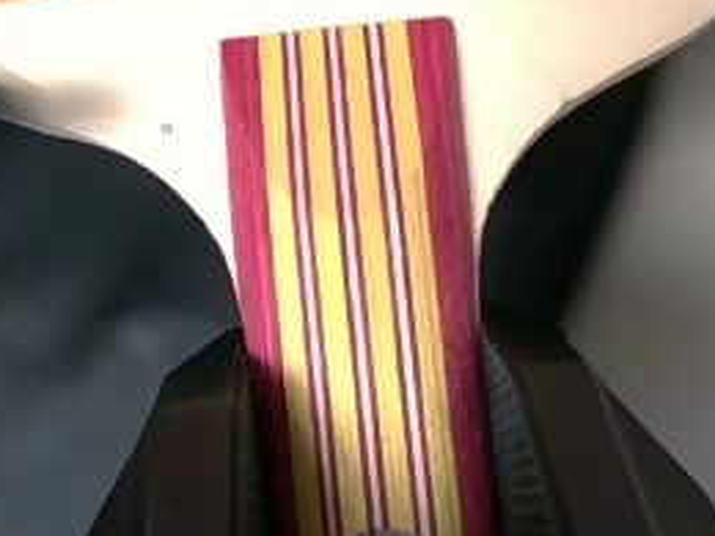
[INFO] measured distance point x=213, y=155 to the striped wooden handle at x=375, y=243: 2.1 cm
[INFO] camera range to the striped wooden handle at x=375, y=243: 11.7 cm
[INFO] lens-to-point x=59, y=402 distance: 20.7 cm
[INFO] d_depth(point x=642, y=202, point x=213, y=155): 7.1 cm
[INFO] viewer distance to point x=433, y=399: 11.6 cm
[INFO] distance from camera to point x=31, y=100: 12.2 cm
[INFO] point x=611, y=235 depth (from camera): 19.2 cm
